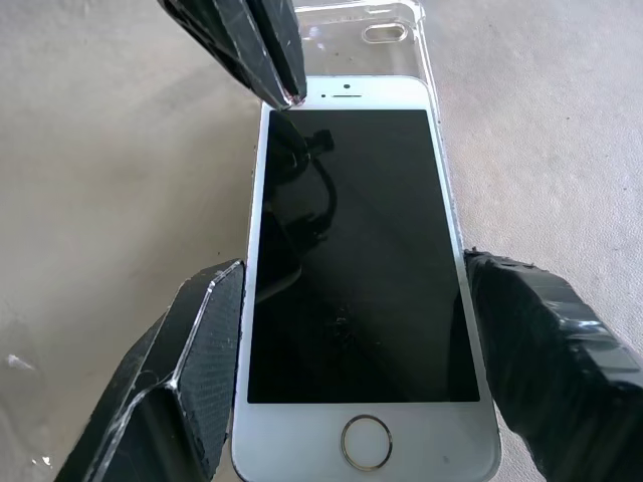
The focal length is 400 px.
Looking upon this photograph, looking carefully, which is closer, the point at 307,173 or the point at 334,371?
the point at 334,371

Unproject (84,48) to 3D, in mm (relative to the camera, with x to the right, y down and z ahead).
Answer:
(-103, -85, 175)

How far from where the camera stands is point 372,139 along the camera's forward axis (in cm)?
12.3

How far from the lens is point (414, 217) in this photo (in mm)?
108

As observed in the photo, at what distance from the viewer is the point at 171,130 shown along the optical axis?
15.1 centimetres

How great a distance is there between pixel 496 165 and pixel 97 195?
5.53 inches

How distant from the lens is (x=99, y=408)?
0.057 m

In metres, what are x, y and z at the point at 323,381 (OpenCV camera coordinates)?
(0.001, 0.031, 0.087)

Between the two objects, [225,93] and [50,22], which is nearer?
[225,93]

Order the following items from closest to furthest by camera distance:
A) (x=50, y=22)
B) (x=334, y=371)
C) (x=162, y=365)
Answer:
(x=162, y=365) → (x=334, y=371) → (x=50, y=22)

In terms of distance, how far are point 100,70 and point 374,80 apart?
11.8 cm

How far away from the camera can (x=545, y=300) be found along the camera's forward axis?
2.70 inches

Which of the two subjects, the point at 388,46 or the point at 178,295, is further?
the point at 388,46

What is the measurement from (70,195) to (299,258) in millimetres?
95

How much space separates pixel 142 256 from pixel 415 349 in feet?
0.295

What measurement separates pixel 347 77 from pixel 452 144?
44 mm

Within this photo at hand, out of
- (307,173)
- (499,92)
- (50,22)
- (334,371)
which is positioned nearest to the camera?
(334,371)

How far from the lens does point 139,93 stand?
0.161 meters

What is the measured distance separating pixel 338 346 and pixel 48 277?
0.100 metres

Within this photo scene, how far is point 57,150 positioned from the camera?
0.152 metres

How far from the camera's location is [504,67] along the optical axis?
0.504ft

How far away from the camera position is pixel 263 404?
0.278ft

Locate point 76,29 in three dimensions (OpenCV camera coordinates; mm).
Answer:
(-110, -96, 180)
